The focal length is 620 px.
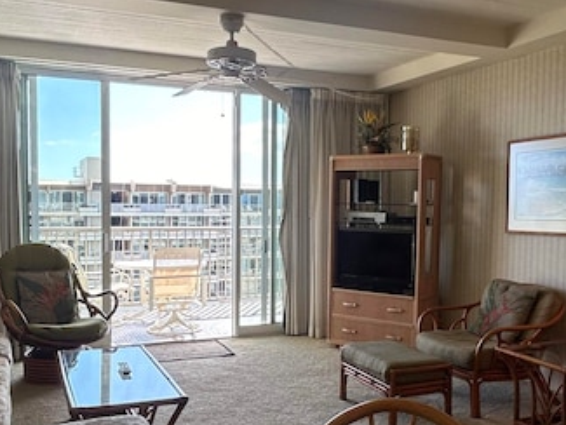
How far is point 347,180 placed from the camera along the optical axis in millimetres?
5934

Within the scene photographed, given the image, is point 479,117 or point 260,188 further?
point 260,188

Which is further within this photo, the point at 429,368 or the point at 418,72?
the point at 418,72

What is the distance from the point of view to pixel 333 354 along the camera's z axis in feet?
18.1

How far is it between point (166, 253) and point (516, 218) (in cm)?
380

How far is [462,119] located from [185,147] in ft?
8.89

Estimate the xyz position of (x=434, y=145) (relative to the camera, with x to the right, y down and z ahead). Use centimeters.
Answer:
(142, -62, 578)

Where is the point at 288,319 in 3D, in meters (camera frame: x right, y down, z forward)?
(0.06, 1.10, 6.28)

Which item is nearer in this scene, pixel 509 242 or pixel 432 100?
pixel 509 242

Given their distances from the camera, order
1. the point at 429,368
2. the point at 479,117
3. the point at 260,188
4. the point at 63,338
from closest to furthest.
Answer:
the point at 429,368 → the point at 63,338 → the point at 479,117 → the point at 260,188

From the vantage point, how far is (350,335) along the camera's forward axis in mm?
5613

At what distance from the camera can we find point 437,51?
4.62 metres

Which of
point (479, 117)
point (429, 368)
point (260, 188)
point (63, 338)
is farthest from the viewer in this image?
point (260, 188)

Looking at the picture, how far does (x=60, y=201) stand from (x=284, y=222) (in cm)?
213

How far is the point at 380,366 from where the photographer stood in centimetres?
375

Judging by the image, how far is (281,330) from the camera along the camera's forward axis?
6.38 meters

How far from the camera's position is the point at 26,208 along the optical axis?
5366 mm

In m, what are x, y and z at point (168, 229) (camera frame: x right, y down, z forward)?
(-1.31, 0.20, 7.08)

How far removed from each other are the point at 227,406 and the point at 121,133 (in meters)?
2.95

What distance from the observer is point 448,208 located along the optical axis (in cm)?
560

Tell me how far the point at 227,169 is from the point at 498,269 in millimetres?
2812

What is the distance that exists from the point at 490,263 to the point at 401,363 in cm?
175

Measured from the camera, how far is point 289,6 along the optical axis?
385cm
